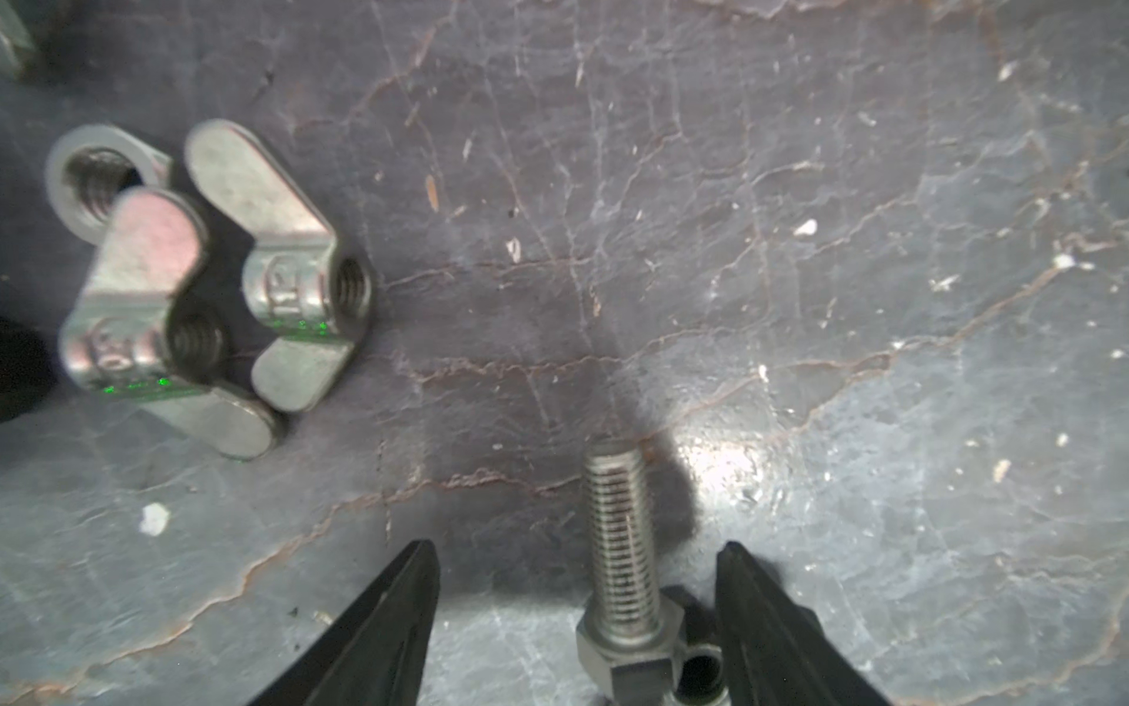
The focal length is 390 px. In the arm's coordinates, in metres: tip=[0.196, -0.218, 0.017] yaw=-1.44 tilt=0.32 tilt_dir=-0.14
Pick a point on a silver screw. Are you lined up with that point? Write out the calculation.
Silver screw: pixel (621, 537)
Spot straight below the gripper: (565, 539)
Offset right in the image ≈ 0.011 m
Offset up in the image ≈ 0.010 m
Image right, in the arm's axes = (cos(yaw), sin(yaw)) = (cos(-1.44), sin(-1.44)) = (0.130, -0.991)
Image up, in the arm's axes = (-sin(yaw), cos(yaw)) = (0.991, 0.130)
Move = offset right × image right + offset up × image up = 0.011 × (0.130, -0.991) + 0.010 × (0.991, 0.130) = (0.011, -0.010) m
New position = tip + move = (0.196, -0.218) + (0.011, -0.010) = (0.207, -0.228) m
Length of the move = √(0.011² + (-0.010)²) = 0.015 m
Lined up (within 0.02 m)? 0.015 < 0.02, so yes
